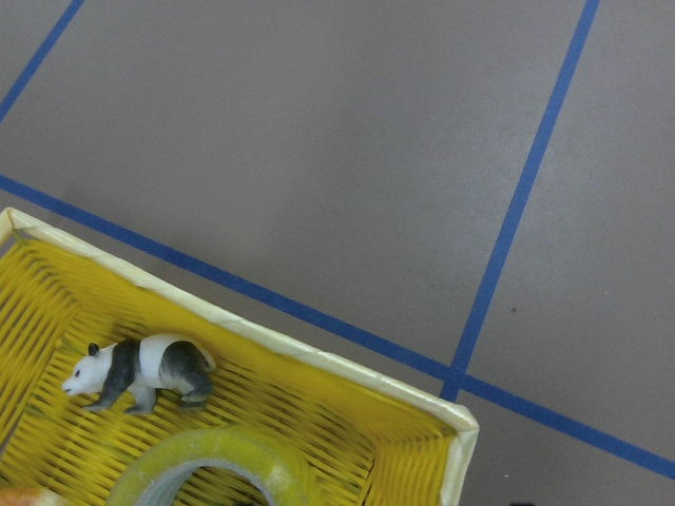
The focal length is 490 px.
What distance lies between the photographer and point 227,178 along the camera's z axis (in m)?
0.358

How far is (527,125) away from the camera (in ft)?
1.184

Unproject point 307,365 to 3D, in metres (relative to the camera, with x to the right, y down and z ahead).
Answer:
(-0.016, 0.059, 0.252)

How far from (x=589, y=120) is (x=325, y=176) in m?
0.200

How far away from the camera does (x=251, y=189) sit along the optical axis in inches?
13.96

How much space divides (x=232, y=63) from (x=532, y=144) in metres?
0.239

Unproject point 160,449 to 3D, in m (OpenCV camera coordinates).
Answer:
(-0.091, 0.102, 0.249)

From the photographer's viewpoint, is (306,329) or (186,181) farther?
(186,181)

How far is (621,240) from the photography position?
334 mm

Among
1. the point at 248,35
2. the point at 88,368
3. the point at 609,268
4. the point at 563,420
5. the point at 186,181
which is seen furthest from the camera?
the point at 248,35

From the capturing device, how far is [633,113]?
361 millimetres

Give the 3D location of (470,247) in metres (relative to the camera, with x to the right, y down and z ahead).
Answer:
(0.092, -0.003, 0.336)

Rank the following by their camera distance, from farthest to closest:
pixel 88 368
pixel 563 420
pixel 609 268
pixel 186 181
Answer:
pixel 186 181, pixel 609 268, pixel 563 420, pixel 88 368

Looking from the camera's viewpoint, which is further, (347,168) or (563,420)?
(347,168)

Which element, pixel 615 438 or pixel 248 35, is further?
pixel 248 35

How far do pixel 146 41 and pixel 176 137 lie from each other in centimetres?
9.5

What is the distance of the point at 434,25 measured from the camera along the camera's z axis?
1.278 feet

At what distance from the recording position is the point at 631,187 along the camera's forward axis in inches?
13.56

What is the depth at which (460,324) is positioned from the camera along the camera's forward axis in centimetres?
32.2

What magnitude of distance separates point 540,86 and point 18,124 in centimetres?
40.4

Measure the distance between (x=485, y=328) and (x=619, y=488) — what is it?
0.395 feet

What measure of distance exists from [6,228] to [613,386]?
1.247 feet

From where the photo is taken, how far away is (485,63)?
1.239 feet
